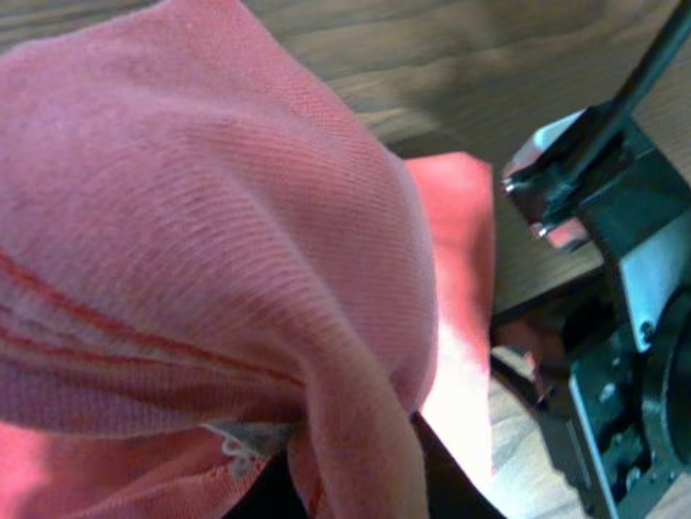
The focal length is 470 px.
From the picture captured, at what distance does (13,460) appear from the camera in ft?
0.583

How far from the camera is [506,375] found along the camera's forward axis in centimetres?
21.7

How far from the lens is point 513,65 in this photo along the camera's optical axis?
10.17 inches

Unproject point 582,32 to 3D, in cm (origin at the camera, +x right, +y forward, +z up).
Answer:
(14.0, 26.8, 13.3)

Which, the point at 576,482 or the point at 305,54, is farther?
the point at 305,54

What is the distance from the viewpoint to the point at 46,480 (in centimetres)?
17.8

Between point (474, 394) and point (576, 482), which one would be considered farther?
point (474, 394)

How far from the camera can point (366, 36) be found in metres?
0.240

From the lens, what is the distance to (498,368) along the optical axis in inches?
8.81

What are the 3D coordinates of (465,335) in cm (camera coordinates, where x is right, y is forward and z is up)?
(6.0, 23.1, -3.8)

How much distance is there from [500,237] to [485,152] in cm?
4.8

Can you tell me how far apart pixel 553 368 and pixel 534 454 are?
14.9 cm

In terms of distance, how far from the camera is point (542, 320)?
16.2 cm

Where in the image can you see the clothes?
(157, 216)

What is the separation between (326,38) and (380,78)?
3.4cm

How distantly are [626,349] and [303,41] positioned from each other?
19.7cm

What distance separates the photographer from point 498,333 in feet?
0.663

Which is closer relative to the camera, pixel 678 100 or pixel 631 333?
pixel 631 333
